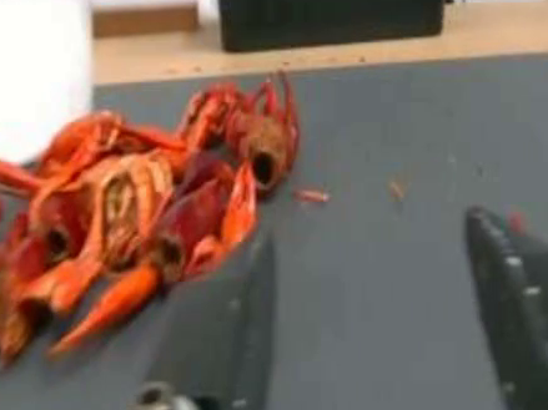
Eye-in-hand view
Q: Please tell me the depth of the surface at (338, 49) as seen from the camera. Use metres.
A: 0.592
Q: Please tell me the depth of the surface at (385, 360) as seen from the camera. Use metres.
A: 0.257
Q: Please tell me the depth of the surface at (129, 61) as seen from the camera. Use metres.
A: 0.554
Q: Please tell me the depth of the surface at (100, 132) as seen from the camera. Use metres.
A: 0.334
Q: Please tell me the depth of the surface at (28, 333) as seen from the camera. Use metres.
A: 0.253
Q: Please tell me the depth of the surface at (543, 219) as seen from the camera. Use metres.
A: 0.340
